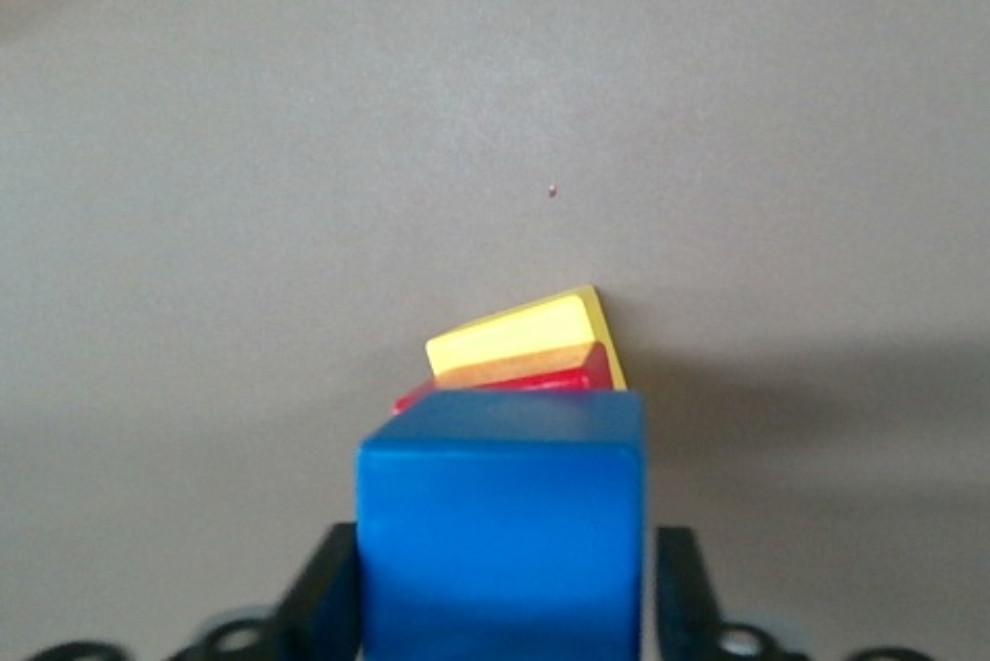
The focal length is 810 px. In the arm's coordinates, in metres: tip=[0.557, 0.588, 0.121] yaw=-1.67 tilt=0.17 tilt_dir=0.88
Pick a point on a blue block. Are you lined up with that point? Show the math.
Blue block: at (501, 555)
Where the gripper would land: (519, 570)
Gap right in the picture ≈ 0.002 m
Gap up in the picture ≈ 0.010 m
Picture right, in the arm's axes = (cos(yaw), sin(yaw)) = (cos(-1.67), sin(-1.67)) = (-0.099, -0.995)
Picture up, in the arm's axes = (-sin(yaw), cos(yaw)) = (0.995, -0.099)
Move = gap right × picture right + gap up × picture up = 0.002 × (-0.099, -0.995) + 0.010 × (0.995, -0.099) = (0.010, -0.003) m
New position = tip + move = (0.557, 0.588) + (0.010, -0.003) = (0.567, 0.585) m
Length of the move = √(0.010² + (-0.003)²) = 0.010 m
Lined up (within 0.02 m)? 0.010 < 0.02, so yes
